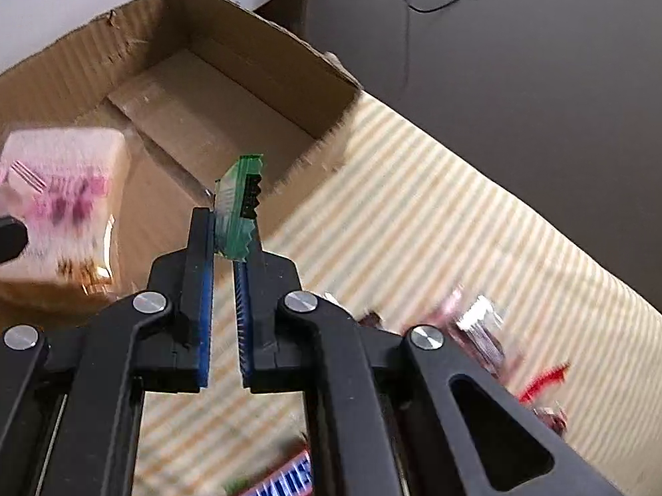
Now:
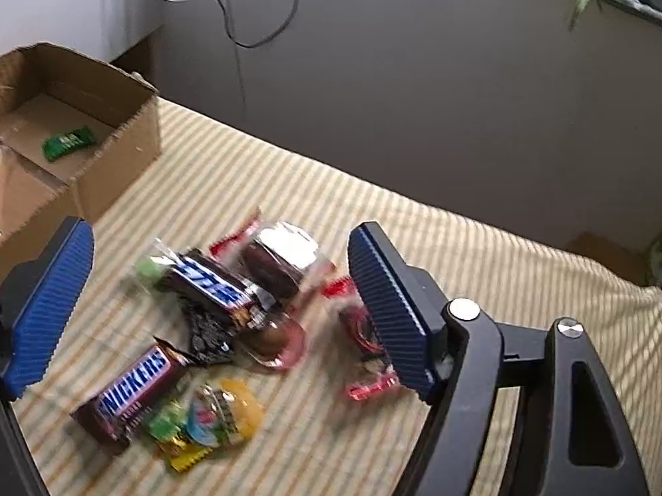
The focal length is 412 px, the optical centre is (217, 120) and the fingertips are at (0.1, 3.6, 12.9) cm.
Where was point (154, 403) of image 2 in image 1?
out of view
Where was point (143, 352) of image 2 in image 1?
[285, 453]
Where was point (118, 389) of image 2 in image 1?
out of view
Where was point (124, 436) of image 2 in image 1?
out of view
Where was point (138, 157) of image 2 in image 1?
[319, 175]
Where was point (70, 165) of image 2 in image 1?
[217, 164]
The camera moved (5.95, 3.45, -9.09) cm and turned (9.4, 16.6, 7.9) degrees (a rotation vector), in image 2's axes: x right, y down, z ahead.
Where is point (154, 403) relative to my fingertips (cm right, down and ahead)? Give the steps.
Match in image 1: out of view, so can't triangulate
Depth by eye ≈ 18.0 cm
Right of the camera ≈ -3.3 cm
Down from the camera ≈ 15.2 cm
Offset = (right, down, depth) - fingertips = (-3.3, 15.2, 18.0) - (0.1, 3.6, 12.9) = (-3.4, 11.6, 5.1) cm
Between the fingers? no
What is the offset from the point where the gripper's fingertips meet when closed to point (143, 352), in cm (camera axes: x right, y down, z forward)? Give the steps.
Match in image 1: (285, 453)
Lens distortion: too large to triangulate
Depth by eye ≈ 22.1 cm
Right of the camera ≈ -4.5 cm
Down from the camera ≈ 14.3 cm
Offset = (right, down, depth) - fingertips = (-4.5, 14.3, 22.1) - (0.1, 3.6, 12.9) = (-4.6, 10.7, 9.2) cm
Between the fingers? no
